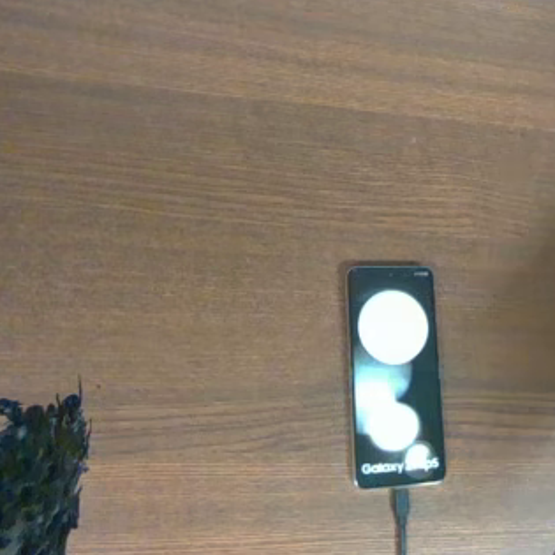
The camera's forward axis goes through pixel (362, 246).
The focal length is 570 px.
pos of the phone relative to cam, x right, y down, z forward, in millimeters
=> [25, 60, 449]
